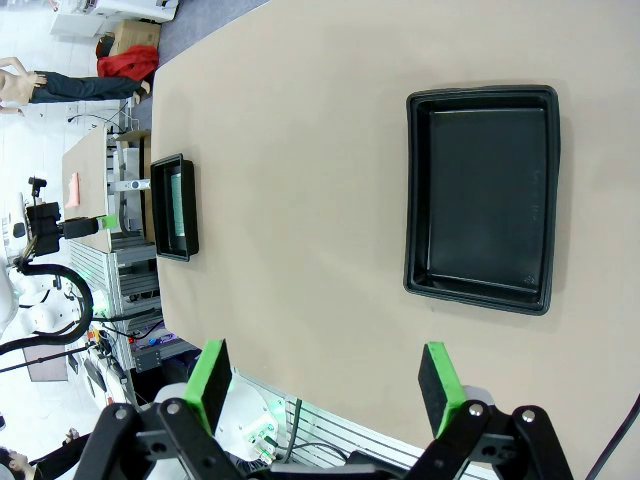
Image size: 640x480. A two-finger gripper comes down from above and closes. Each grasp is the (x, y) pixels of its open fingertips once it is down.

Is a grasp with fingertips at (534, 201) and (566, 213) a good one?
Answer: Yes

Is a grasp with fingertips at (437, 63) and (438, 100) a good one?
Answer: No

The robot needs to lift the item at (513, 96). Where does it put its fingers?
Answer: [[532, 199], [569, 202]]

